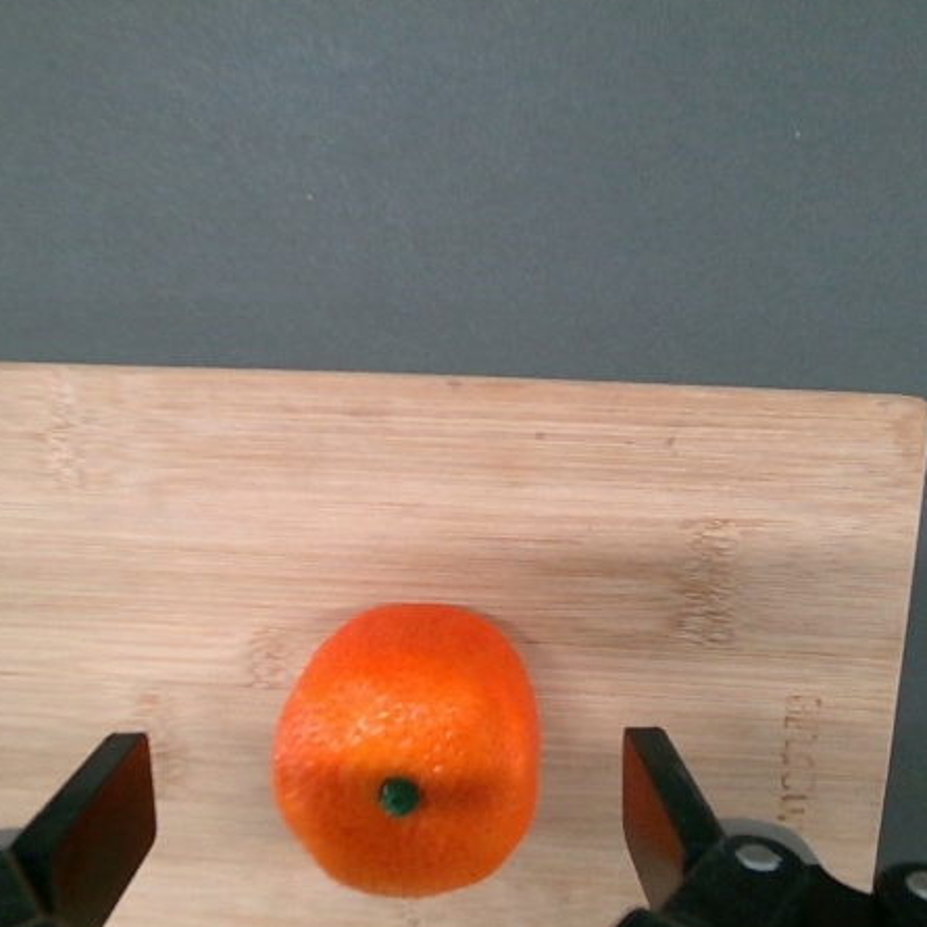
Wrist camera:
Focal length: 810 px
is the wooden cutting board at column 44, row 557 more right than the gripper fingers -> No.
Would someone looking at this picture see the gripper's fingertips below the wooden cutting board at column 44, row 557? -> Yes.
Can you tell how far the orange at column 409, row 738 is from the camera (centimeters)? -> Approximately 17.7 centimetres.
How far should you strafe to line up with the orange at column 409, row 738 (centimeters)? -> Right: 0.3 centimetres.
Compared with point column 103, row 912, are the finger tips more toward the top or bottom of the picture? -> Top.
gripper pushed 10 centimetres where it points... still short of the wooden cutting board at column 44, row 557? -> No.
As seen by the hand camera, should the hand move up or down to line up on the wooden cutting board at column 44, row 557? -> Up.
